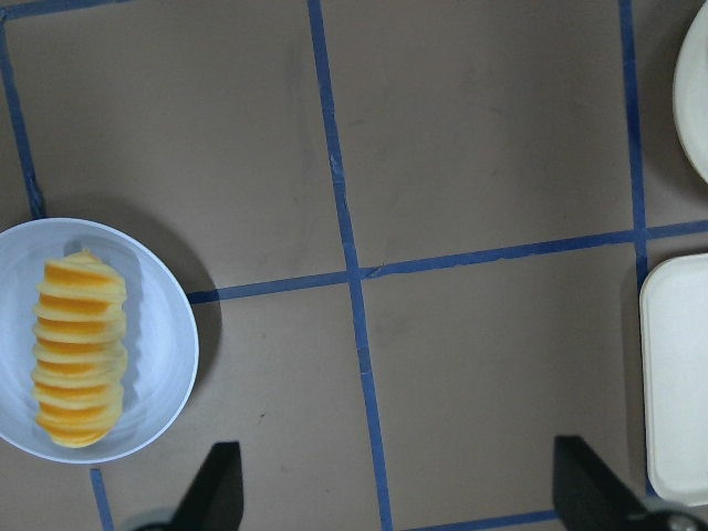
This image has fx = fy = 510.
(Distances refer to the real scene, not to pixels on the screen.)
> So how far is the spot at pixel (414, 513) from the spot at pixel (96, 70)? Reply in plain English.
Straight line: 45.6 cm.
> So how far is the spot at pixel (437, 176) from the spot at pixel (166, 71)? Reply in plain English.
Straight line: 22.8 cm.
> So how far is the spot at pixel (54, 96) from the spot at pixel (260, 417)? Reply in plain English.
Straight line: 30.8 cm.
